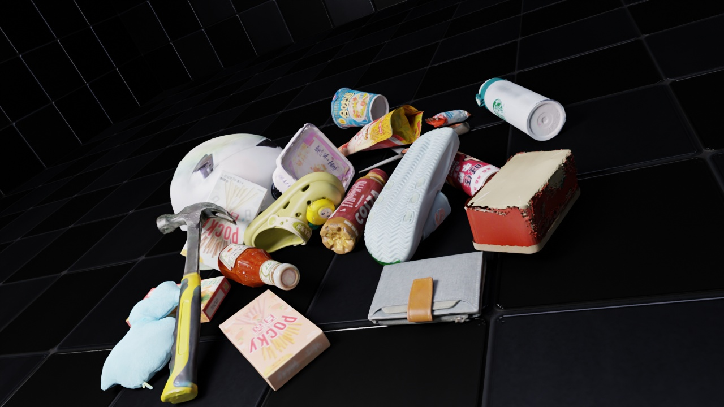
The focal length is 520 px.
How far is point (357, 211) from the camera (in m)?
0.80
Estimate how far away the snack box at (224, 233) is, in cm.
86.7
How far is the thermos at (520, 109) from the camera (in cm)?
92.0
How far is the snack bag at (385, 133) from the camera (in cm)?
105.5
